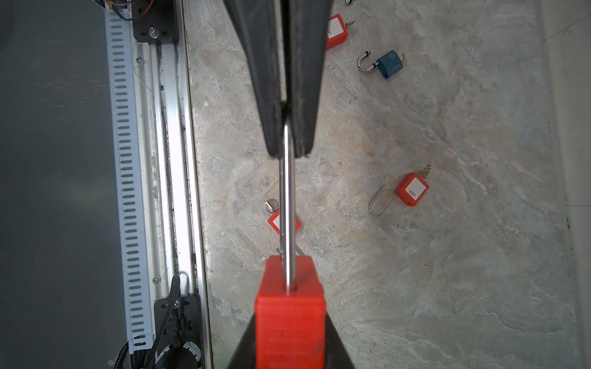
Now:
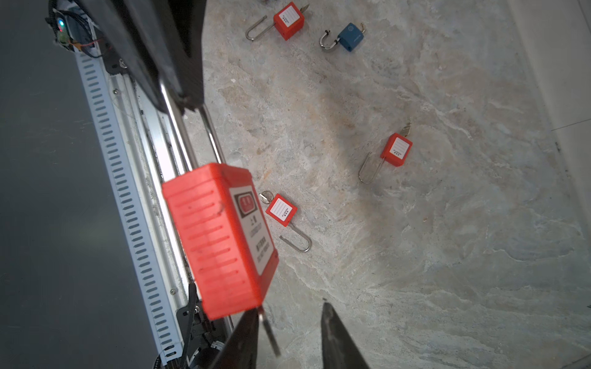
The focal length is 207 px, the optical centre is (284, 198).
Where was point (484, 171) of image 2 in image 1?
[493, 231]
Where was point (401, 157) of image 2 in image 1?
[415, 198]
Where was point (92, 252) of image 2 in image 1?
[80, 221]
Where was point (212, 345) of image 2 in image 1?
[185, 345]
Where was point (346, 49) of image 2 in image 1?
[382, 75]
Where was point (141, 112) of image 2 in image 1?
[161, 87]
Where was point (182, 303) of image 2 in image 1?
[162, 295]
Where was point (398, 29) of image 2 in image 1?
[438, 68]
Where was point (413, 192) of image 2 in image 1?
[419, 235]
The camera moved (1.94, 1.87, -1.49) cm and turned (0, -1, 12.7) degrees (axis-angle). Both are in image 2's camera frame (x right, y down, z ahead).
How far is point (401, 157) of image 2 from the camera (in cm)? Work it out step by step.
Match in image 1: (415, 198)
Lens distortion: small
Without the rotation = (415, 198) rotated by (0, 1, -12.7) degrees = (417, 168)
Parallax in x = 417 − 401 = 16 px
Pixels from centre = 417 − 284 = 133 px
Depth = (focal length × move right − pixels from centre × move ahead) / parallax = (207 × 1.94 − 133 × (-1.49)) / 16 = (401.58 − (-198.17)) / 16 = 599.75 / 16 = 37.5 cm
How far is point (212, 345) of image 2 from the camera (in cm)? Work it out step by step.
Match in image 1: (185, 345)
Lens distortion: small, but non-square pixels can throw off triangulation
Depth by eye ≈ 36.2 cm
